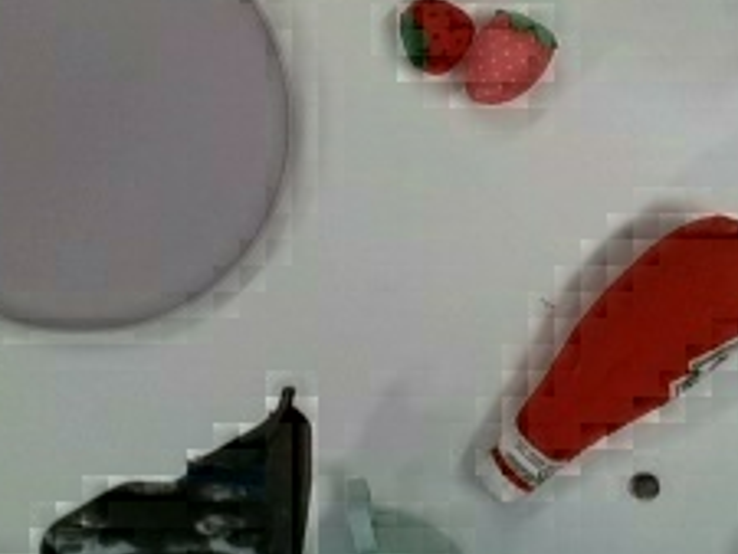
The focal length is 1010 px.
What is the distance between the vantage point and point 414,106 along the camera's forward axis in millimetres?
593

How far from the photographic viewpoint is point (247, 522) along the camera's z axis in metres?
0.12

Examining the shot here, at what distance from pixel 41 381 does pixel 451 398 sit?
23.8 centimetres

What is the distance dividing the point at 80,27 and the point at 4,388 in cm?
21.1

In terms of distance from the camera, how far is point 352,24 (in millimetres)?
588

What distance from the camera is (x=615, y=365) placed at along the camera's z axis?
1.846ft

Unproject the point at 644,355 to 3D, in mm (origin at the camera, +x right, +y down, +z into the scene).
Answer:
(151, 43, 561)

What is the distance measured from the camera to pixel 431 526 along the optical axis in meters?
0.59

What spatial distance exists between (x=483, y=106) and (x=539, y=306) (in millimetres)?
122

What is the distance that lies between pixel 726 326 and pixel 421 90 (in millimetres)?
216

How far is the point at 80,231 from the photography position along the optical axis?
56.3 cm

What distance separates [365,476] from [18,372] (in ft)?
0.69

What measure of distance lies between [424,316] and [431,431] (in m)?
0.07

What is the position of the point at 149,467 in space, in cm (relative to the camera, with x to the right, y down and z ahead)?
(-12.7, 11.0, 58.5)

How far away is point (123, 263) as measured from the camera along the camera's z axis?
566mm

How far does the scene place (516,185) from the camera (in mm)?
595

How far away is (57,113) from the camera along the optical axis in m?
0.56

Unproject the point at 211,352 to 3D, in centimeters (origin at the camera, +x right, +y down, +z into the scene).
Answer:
(-9.2, 4.4, 58.7)
